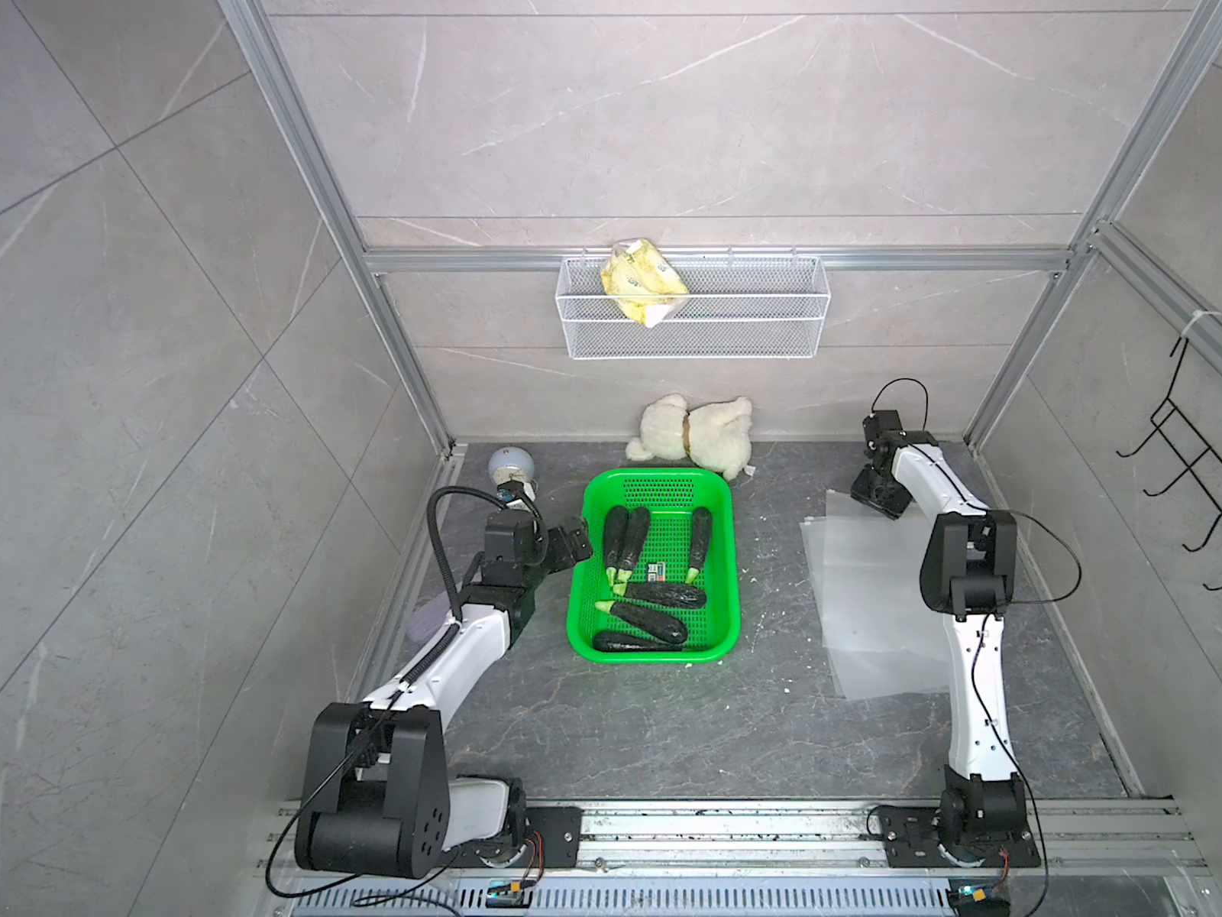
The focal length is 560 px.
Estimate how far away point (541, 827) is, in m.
0.756
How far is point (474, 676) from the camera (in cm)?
55.6
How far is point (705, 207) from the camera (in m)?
0.884
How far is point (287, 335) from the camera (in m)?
0.785
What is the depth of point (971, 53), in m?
0.740
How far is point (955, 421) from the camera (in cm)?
124.4
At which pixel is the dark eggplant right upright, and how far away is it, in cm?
(702, 518), 103.8 cm
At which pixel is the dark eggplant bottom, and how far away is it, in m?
(605, 641), 0.890 m
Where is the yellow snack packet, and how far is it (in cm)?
(641, 280), 88.6 cm
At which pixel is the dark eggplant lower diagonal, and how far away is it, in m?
(641, 621), 0.917 m
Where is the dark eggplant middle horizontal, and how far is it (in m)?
(680, 594), 0.938 m
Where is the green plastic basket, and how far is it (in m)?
(674, 499), 1.090 m
